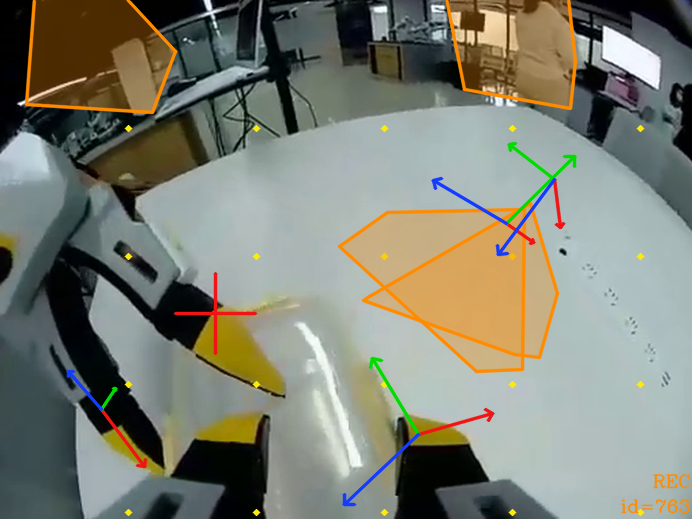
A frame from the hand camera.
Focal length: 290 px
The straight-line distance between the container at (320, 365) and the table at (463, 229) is 0.216 m.
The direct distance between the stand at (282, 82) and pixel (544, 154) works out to 0.674 m.
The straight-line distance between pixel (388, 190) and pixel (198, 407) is 0.331 m.
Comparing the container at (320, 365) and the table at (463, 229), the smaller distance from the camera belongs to the container.
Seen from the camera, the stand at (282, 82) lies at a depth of 0.677 m.
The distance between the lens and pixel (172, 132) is 1.389 m.
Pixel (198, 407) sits 0.186 m from the camera.
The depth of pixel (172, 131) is 1.383 m.
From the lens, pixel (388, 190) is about 0.372 m away.
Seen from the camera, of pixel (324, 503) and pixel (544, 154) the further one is pixel (544, 154).
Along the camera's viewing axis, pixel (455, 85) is 3.453 m out.
